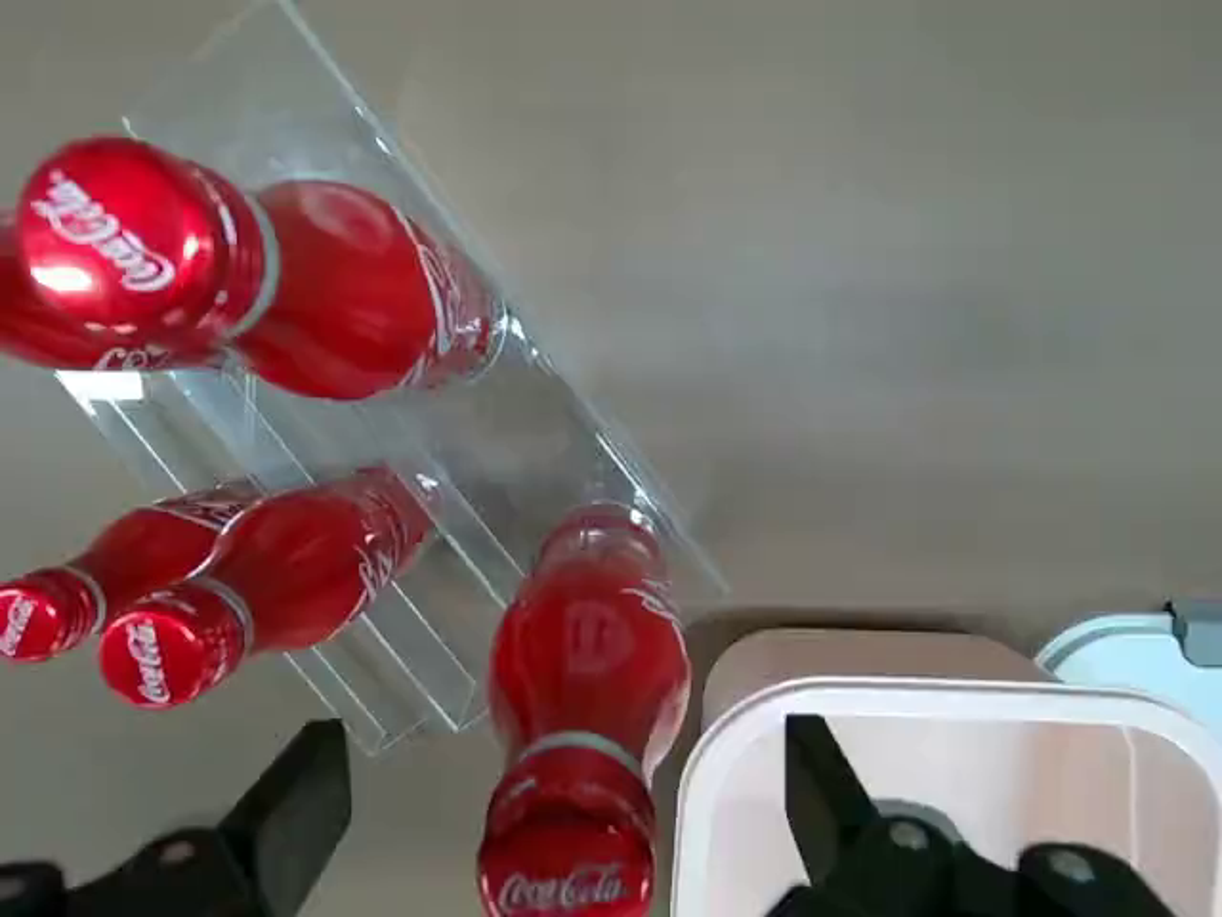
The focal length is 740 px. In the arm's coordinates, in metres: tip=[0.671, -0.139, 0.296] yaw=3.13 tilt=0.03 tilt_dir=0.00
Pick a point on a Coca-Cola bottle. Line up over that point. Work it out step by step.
Coca-Cola bottle: at (302, 562)
Where the gripper would land: (572, 720)
Error right in the image ≈ -0.089 m
Error up in the image ≈ 0.016 m
Image right, in the arm's axes = (cos(yaw), sin(yaw)) = (cos(3.13), sin(3.13)) = (-1.000, 0.012)
Image up, in the arm's axes = (-sin(yaw), cos(yaw)) = (-0.012, -1.000)
Move = error right × image right + error up × image up = -0.089 × (-1.000, 0.012) + 0.016 × (-0.012, -1.000) = (0.089, -0.017) m
New position = tip + move = (0.671, -0.139) + (0.089, -0.017) = (0.760, -0.156) m
Length of the move = √(0.089² + (-0.017)²) = 0.091 m
Lined up before moving (within 0.02 m)? 0.091 ≥ 0.02, so no
